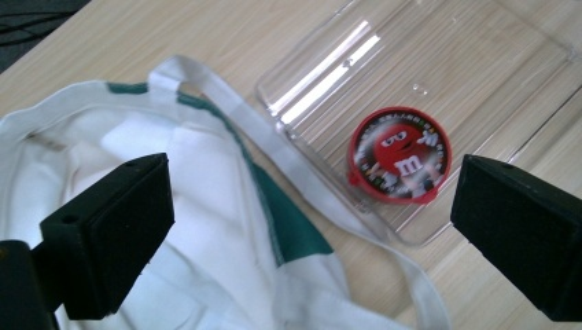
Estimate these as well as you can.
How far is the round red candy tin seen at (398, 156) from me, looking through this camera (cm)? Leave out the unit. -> 19.2
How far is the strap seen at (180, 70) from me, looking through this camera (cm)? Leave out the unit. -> 23.2
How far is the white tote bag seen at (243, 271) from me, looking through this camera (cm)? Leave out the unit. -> 25.0
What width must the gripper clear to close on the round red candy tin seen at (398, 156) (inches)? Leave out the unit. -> 2.6
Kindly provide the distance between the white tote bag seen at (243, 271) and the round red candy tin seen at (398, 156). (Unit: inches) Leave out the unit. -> 6.1
